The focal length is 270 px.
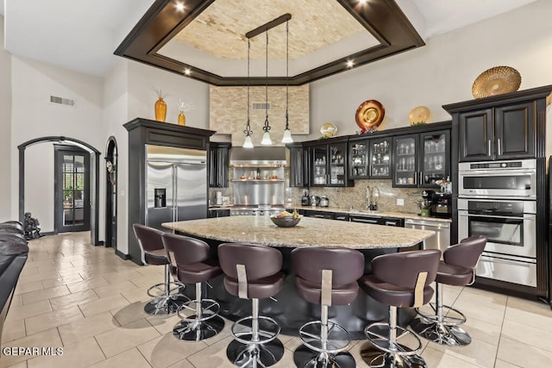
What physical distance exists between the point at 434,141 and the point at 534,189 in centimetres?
144

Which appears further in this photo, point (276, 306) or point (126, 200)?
point (126, 200)

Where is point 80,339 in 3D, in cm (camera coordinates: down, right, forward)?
(144, -180, 249)

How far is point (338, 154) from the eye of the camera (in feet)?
18.7

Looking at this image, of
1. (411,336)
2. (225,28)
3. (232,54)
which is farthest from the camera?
(232,54)

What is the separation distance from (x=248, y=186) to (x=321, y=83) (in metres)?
3.00

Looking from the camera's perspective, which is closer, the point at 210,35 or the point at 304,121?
the point at 210,35

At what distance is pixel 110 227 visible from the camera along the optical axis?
20.1 ft

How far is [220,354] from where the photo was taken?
2.28m

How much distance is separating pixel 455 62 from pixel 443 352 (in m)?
4.34

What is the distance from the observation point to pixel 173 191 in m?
5.18

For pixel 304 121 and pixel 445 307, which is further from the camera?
pixel 304 121

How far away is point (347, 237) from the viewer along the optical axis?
8.05 ft

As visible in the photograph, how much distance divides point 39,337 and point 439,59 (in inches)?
257

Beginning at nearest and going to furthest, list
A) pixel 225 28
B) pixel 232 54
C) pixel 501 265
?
pixel 501 265, pixel 225 28, pixel 232 54

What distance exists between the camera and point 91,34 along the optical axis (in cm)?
472

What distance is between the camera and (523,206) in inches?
132

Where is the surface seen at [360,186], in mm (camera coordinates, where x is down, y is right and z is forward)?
(54, 1770, 5680)

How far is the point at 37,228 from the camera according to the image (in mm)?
7008

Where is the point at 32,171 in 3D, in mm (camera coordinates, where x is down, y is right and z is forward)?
(-328, -6623, 7336)

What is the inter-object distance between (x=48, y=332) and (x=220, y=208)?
3.58 metres

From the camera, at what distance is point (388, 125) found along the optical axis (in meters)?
5.25

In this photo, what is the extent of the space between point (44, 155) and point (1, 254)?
7.65 metres
